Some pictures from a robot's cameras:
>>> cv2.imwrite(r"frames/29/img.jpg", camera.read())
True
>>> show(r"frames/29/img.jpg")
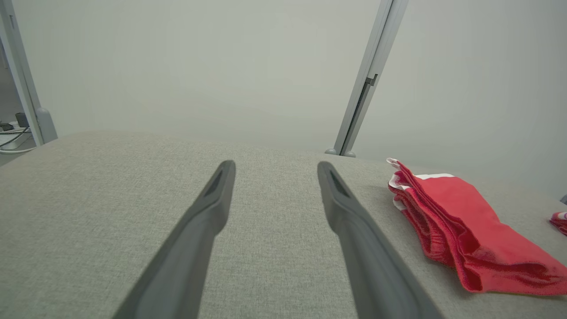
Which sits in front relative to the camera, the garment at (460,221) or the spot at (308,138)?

The garment at (460,221).

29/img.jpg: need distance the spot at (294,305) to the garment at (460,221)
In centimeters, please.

19.1 centimetres.

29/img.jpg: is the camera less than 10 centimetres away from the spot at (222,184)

Yes.

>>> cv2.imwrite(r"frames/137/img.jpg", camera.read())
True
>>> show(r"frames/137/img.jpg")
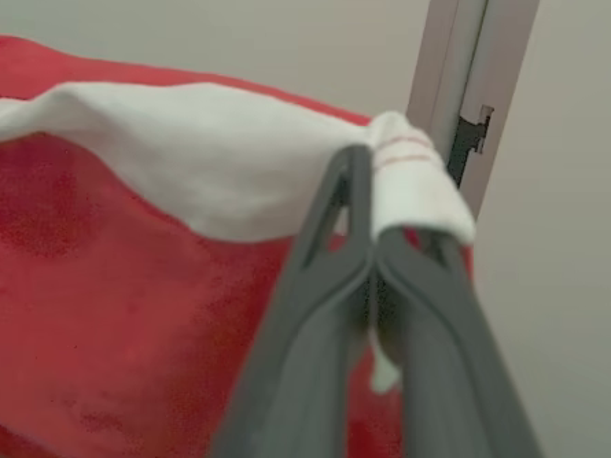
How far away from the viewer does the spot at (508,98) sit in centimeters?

44.6 centimetres.

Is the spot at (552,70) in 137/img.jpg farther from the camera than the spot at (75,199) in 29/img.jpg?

Yes.

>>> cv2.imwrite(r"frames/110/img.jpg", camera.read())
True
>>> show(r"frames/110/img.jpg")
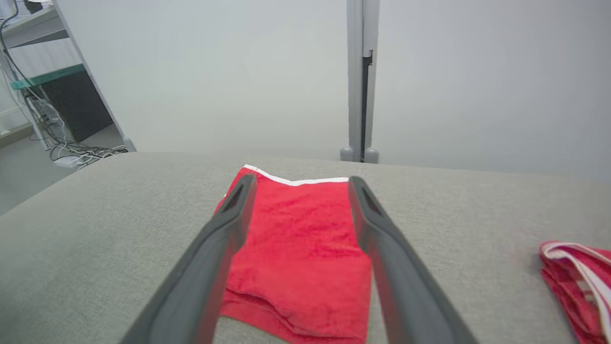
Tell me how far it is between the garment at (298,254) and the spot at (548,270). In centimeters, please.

22.9 centimetres.

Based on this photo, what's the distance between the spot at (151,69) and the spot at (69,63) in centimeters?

126.6 centimetres.

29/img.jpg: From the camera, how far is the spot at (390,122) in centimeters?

71.6 centimetres.

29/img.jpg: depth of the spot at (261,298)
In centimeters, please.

17.8 centimetres.

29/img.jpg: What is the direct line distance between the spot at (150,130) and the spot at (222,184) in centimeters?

77.2 centimetres.

